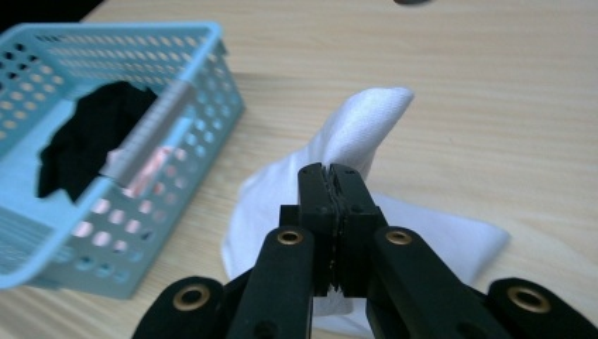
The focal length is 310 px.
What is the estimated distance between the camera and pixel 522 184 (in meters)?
0.198

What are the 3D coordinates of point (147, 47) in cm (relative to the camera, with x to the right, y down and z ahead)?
(-14.1, -11.3, 28.4)

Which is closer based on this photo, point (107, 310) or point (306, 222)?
point (306, 222)

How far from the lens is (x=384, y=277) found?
0.210ft

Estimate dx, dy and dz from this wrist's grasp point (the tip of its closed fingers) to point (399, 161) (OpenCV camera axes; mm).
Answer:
(66, -12, 115)

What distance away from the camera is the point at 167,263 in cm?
22.5

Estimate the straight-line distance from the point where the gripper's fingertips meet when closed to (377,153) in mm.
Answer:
136

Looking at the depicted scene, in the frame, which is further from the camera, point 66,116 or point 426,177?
point 66,116

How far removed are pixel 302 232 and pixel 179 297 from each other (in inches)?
1.18

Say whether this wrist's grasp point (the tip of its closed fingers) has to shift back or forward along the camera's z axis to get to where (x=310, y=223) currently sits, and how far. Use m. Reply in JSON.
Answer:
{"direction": "back", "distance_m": 0.034}

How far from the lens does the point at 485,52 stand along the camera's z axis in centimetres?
26.8

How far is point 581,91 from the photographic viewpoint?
8.89 inches

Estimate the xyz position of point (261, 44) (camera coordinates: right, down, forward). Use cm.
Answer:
(-4.3, -14.5, 35.7)

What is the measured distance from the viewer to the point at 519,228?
0.602ft

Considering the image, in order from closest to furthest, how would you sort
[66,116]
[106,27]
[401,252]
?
1. [401,252]
2. [106,27]
3. [66,116]

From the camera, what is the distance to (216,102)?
0.842 ft

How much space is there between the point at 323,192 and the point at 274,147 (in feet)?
0.585

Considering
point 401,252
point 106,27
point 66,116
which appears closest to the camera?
point 401,252

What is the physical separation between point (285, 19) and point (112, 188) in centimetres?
29.5

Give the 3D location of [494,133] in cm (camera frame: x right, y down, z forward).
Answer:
(14.3, -2.6, 22.3)

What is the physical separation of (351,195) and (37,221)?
1.053 ft

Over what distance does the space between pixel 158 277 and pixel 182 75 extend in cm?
14.4

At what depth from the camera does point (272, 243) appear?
6.9cm

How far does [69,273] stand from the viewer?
0.169 meters

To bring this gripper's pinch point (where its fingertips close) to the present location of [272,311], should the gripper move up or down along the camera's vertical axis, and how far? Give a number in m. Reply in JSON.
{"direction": "down", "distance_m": 0.017}

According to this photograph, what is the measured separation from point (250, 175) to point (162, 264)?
0.093 meters
